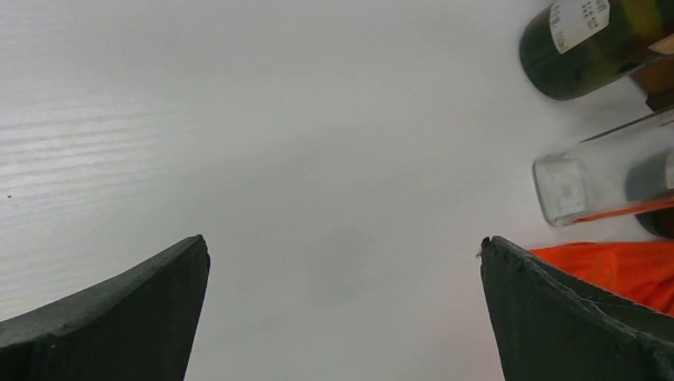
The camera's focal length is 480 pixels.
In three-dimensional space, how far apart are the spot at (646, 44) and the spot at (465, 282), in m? 0.187 metres
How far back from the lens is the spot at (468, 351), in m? 0.296 metres
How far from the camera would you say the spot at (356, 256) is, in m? 0.283 metres
